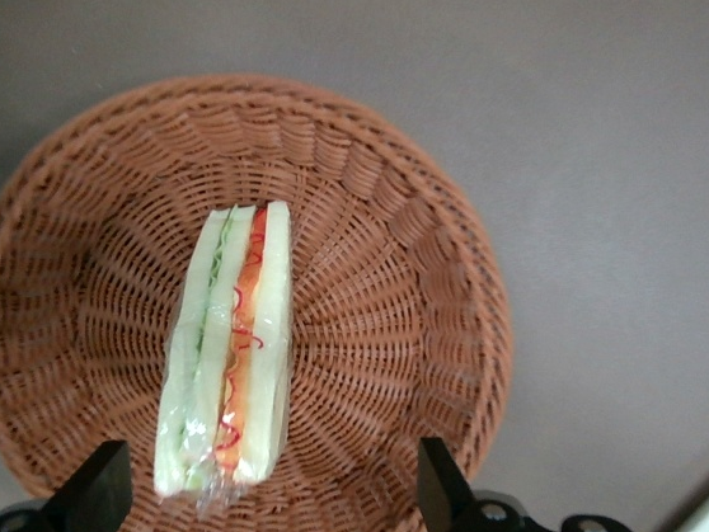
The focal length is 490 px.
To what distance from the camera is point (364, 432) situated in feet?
1.02

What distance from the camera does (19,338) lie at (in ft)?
0.89

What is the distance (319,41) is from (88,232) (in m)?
0.17

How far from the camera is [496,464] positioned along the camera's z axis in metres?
0.33

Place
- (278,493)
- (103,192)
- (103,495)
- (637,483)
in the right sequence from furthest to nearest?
1. (637,483)
2. (278,493)
3. (103,192)
4. (103,495)

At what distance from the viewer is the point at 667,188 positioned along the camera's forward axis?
310 millimetres

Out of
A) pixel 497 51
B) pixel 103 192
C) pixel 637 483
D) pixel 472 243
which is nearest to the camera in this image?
pixel 472 243

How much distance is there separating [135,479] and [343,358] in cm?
15.6

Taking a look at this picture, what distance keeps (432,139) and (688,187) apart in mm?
160

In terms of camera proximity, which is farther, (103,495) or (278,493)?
(278,493)

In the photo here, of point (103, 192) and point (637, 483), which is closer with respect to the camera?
point (103, 192)

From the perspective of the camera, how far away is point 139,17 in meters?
0.28

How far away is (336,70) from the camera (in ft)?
0.96

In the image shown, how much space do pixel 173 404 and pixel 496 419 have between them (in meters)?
0.17

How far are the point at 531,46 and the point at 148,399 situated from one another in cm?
31.7

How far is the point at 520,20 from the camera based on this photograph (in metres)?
0.29

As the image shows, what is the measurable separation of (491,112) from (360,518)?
0.26m

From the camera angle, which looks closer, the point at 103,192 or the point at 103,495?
the point at 103,495

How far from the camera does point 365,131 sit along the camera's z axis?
0.787 ft

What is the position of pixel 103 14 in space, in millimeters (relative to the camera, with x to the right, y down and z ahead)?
(-145, -145, 284)

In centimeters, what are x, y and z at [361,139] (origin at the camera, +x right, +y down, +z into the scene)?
(0.3, -6.1, 24.2)

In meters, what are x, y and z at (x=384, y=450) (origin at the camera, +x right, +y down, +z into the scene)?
(0.019, 0.119, 0.313)

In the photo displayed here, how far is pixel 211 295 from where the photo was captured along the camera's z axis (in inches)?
8.96
